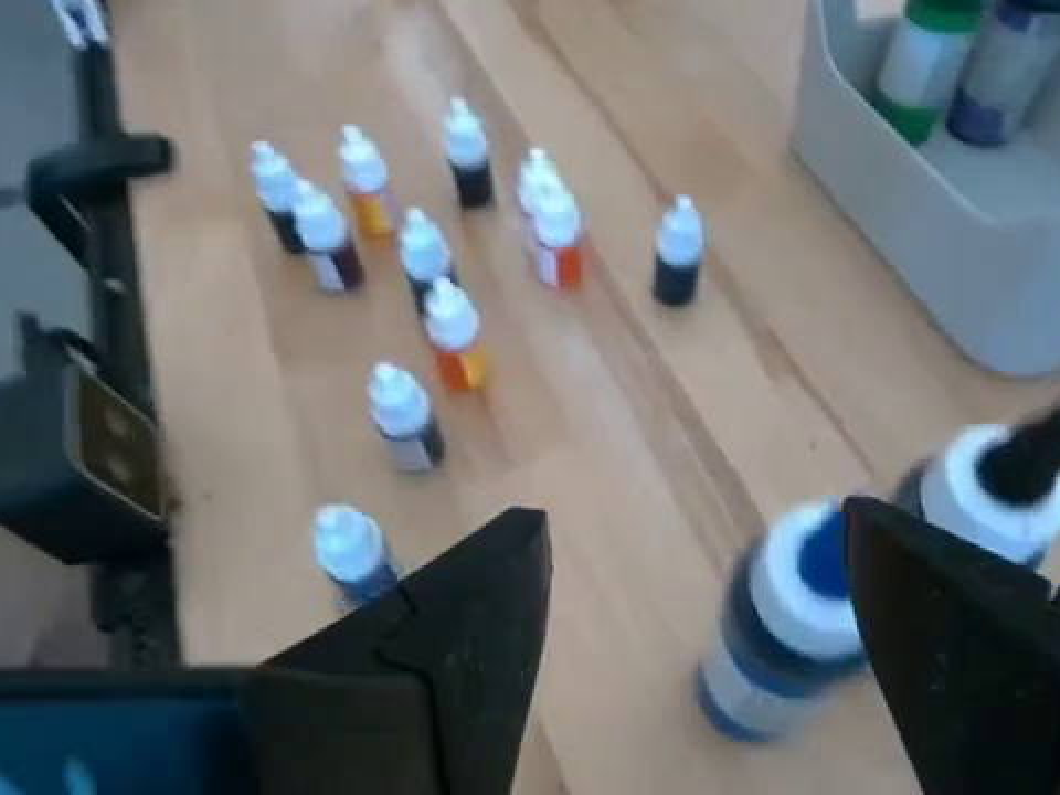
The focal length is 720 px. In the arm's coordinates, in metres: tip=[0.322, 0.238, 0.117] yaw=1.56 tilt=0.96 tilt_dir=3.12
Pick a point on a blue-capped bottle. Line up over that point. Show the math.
Blue-capped bottle: pixel (787, 650)
Going straight down, the gripper lands at: (659, 705)
Gap right in the image ≈ 0.021 m
Gap up in the image ≈ -0.007 m (measured parallel to the ground, though from here the point appears above the landing spot)
Image right, in the arm's axes = (cos(yaw), sin(yaw)) = (cos(1.56), sin(1.56)) = (0.011, 1.000)
Image up, in the arm's axes = (-sin(yaw), cos(yaw)) = (-1.000, 0.011)
Move = gap right * image right + gap up * image up = 0.021 * (0.011, 1.000) + (-0.007) * (-1.000, 0.011) = (0.007, 0.021) m
New position = tip + move = (0.322, 0.238) + (0.007, 0.021) = (0.329, 0.259) m
Length of the move = sqrt(0.007^2 + 0.021^2) = 0.022 m
Lined up before moving (within 0.02 m)? 0.022 >= 0.02, so no
